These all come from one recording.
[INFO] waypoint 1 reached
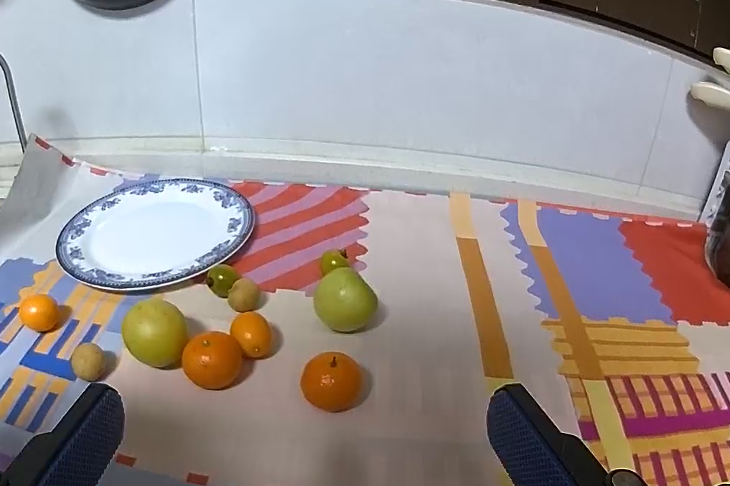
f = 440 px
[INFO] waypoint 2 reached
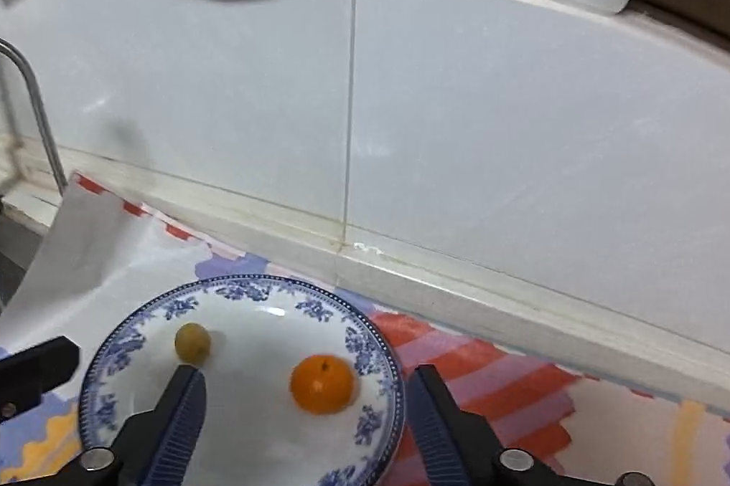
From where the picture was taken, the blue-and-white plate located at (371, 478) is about 22.9 centimeters away.
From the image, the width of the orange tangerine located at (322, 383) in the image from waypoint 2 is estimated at 4.2 centimeters.
